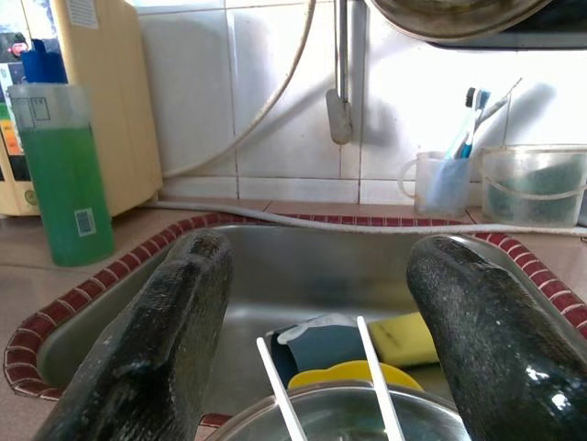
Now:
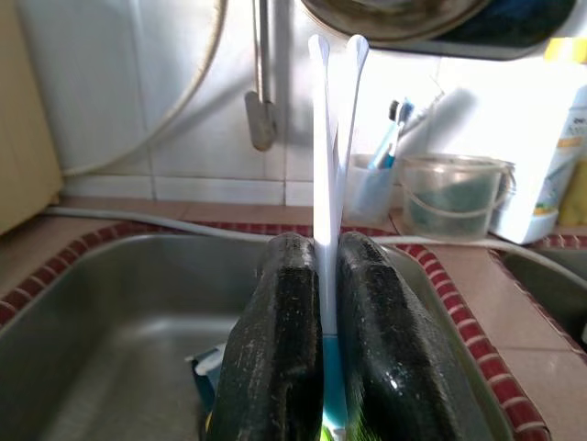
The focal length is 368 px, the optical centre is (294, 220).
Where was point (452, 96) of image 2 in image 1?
[530, 90]
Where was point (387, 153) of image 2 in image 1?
[464, 143]
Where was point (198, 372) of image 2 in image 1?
[279, 342]
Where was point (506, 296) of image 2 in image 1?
out of view
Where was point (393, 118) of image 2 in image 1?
[469, 105]
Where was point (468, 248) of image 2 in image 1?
[556, 236]
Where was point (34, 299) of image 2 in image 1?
[142, 265]
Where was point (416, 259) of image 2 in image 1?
[499, 247]
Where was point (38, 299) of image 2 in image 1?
[145, 265]
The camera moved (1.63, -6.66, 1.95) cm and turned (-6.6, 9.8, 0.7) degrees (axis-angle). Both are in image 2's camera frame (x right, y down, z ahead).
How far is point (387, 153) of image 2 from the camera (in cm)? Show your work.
Match in image 1: (464, 143)
Lens distortion: small
With the camera's turn undone = (464, 143) rotated by (6.6, -9.8, -0.7) degrees = (395, 102)
Parallax in y = 102 - 153 = -51 px
Pixels from centre = 102 - 220 = -118 px
Depth = (focal length * move down - pixels from centre * move ahead) / parallax = (368 * (-6.66) - (-118) * 1.95) / (-51) = (-2450.88 - (-230.1)) / (-51) = -2220.78 / (-51) = 43.5 cm
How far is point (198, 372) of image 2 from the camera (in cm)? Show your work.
Match in image 1: (279, 342)
Lens distortion: small
With the camera's turn undone = (279, 342) rotated by (6.6, -9.8, -0.7) degrees = (218, 299)
Parallax in y = 299 - 372 = -73 px
Pixels from centre = 299 - 220 = 79 px
Depth = (focal length * move down - pixels from centre * move ahead) / parallax = (368 * (-6.66) - 79 * 1.95) / (-73) = (-2450.88 - 154.05) / (-73) = -2604.93 / (-73) = 35.7 cm
